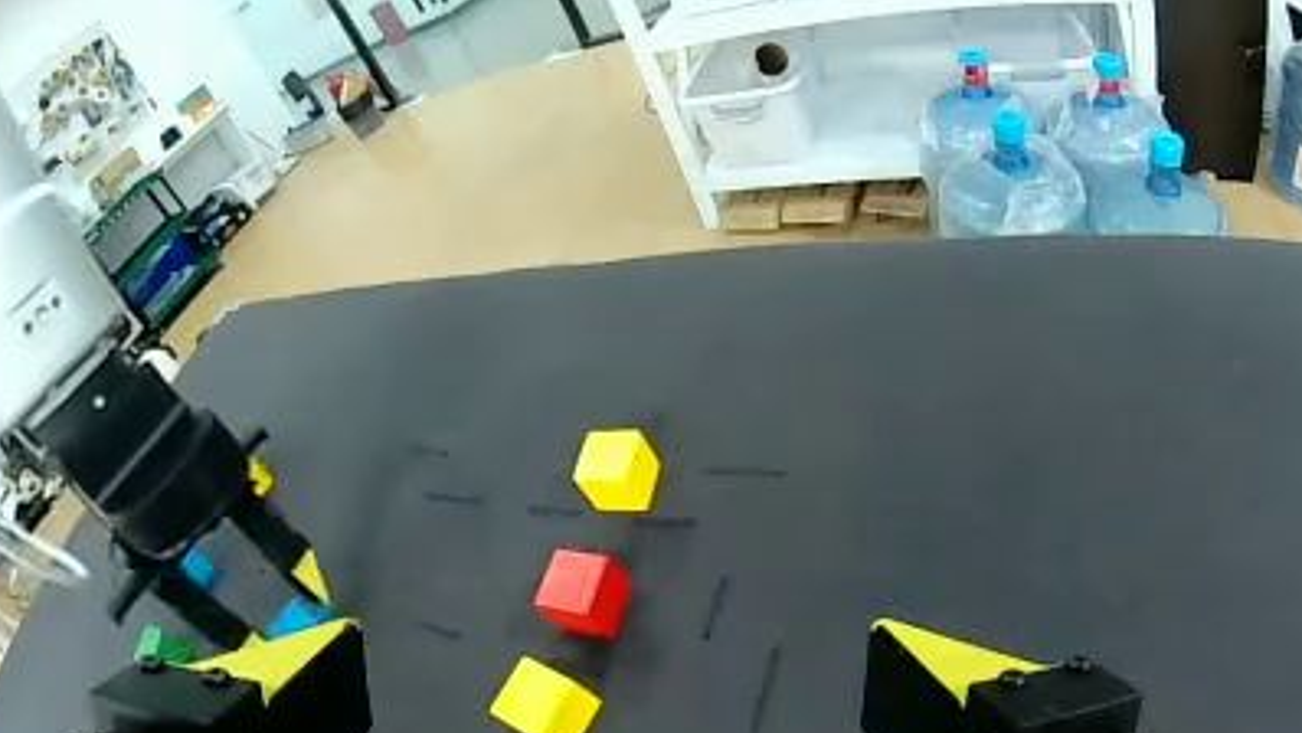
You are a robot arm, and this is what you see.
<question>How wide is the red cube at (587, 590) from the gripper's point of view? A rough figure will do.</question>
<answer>The red cube at (587, 590): about 4 centimeters.</answer>
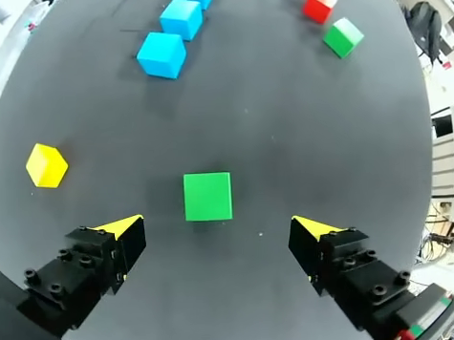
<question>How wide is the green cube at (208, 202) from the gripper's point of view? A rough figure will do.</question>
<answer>The green cube at (208, 202): about 3 centimeters.</answer>
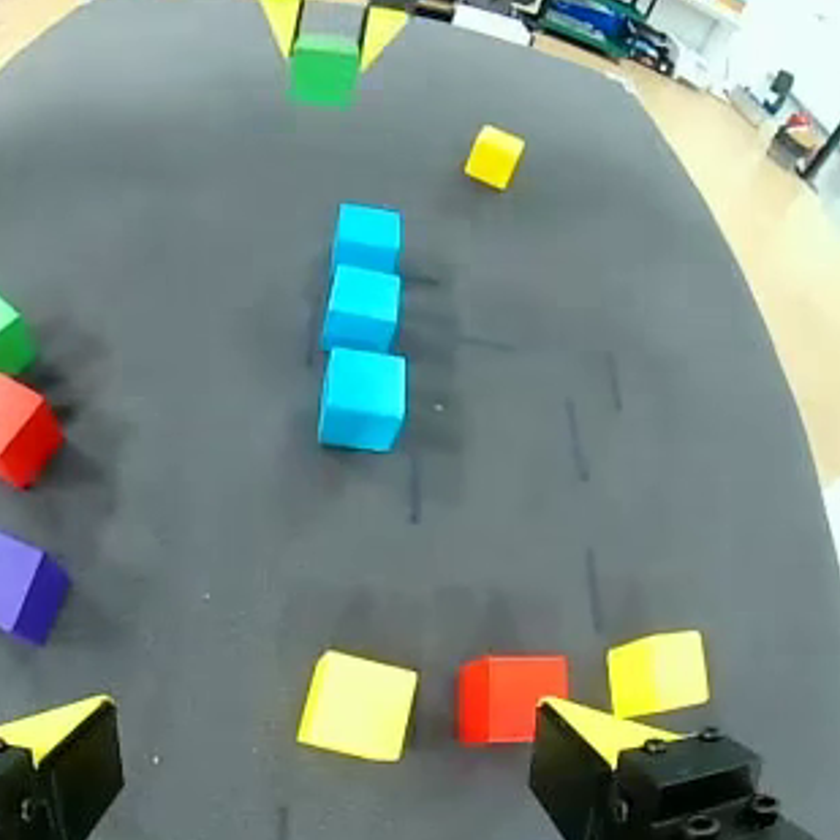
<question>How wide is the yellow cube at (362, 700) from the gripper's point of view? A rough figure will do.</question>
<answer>The yellow cube at (362, 700): about 3 centimeters.</answer>
